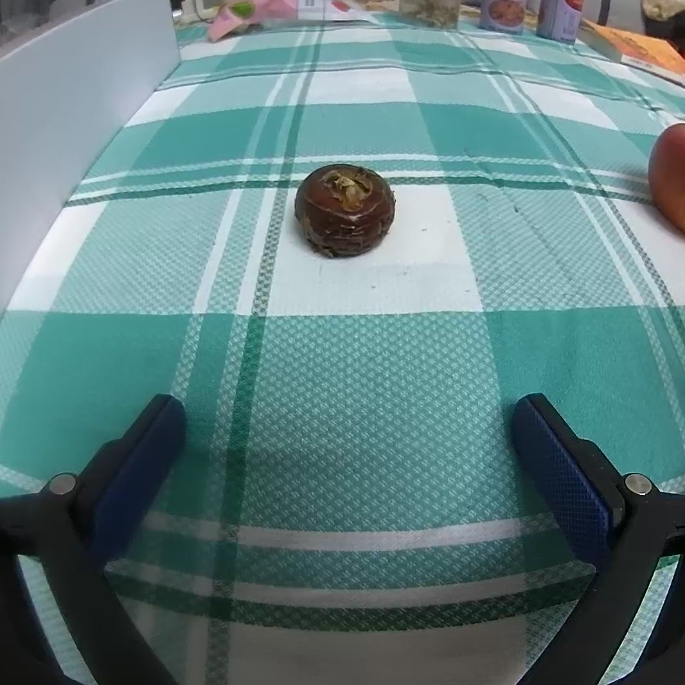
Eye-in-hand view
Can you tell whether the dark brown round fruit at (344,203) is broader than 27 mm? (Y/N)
Y

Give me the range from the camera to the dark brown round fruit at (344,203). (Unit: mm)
About 145 mm

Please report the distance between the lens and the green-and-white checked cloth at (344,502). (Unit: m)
About 0.094 m

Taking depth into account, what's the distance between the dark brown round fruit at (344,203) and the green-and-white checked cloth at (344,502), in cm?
About 10.1 cm

